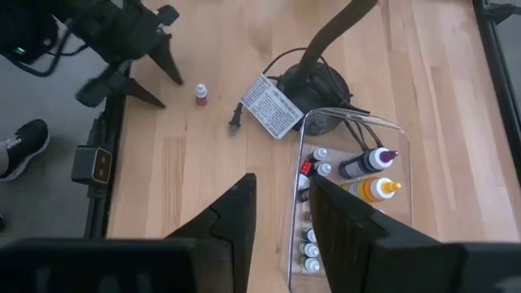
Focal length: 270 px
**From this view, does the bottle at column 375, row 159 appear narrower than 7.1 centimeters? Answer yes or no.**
Yes

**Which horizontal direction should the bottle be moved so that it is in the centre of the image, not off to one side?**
Left

